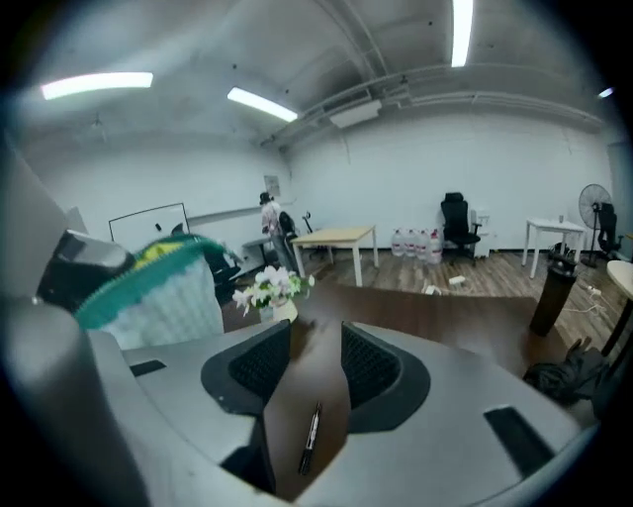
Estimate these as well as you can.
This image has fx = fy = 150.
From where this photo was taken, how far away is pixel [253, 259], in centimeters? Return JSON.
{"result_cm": 330.6}
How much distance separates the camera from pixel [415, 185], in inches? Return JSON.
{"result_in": 94.1}
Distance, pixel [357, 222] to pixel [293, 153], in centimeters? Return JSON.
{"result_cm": 259.9}
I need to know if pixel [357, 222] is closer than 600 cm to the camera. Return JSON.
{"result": true}
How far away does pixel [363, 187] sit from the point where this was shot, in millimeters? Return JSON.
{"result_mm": 2990}
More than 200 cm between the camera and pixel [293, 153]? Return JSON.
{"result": true}
